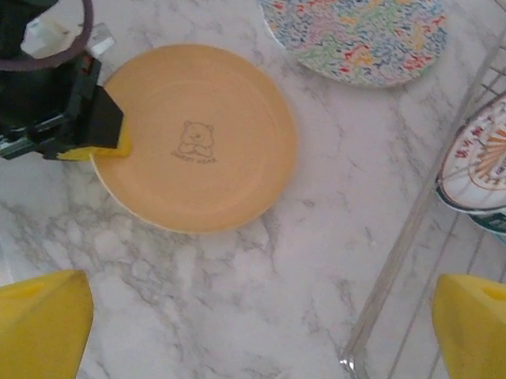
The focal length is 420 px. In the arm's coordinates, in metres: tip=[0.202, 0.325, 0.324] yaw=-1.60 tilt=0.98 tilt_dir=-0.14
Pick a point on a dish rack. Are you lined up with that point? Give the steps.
Dish rack: pixel (392, 347)
Where the gripper would land, going straight down: (205, 357)
Error right in the picture ≈ 0.167 m
Error up in the picture ≈ 0.010 m
Picture right, in the arm's axes = (cos(yaw), sin(yaw)) = (cos(-1.60), sin(-1.60)) = (-0.029, -1.000)
Picture up, in the arm's axes = (-sin(yaw), cos(yaw)) = (1.000, -0.029)
Move = error right · picture right + error up · picture up = 0.167 · (-0.029, -1.000) + 0.010 · (1.000, -0.029) = (0.005, -0.167) m
New position = tip + move = (0.202, 0.325) + (0.005, -0.167) = (0.207, 0.158) m
Distance to move = √(0.005² + (-0.167)²) = 0.167 m
Lined up (within 0.02 m)? 0.167 ≥ 0.02, so no
